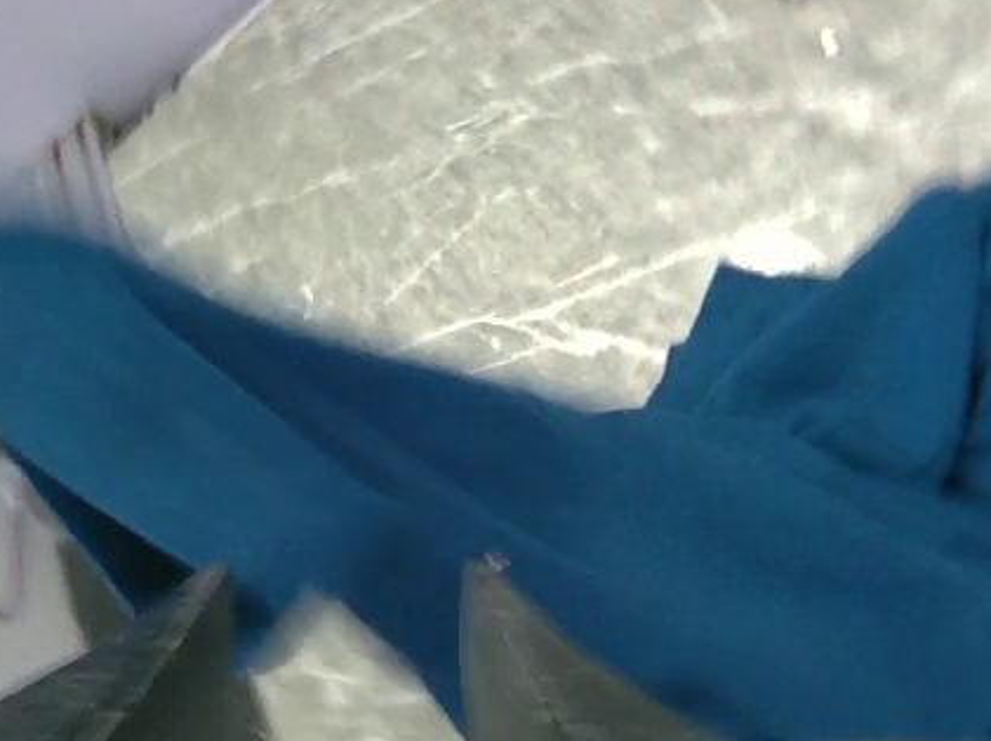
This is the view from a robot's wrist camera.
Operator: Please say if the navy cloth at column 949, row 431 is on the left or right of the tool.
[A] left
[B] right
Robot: [B] right
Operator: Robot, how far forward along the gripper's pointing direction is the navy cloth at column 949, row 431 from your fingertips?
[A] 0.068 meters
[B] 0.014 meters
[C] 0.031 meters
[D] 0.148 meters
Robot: [D] 0.148 meters
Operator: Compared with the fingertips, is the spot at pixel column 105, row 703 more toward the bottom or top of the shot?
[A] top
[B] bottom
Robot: [B] bottom
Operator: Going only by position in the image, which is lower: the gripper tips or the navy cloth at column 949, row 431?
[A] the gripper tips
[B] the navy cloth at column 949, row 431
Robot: [A] the gripper tips
